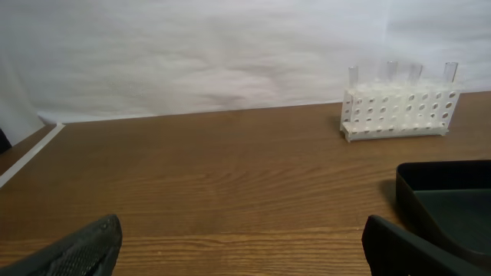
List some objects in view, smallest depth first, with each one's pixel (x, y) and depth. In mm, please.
- black plastic tray: [449, 203], 312 mm
- white test tube rack: [389, 108], 430 mm
- clear test tube: [450, 68], 572 mm
- clear test tube: [353, 71], 575 mm
- clear test tube: [391, 68], 576 mm
- clear test tube: [415, 71], 579 mm

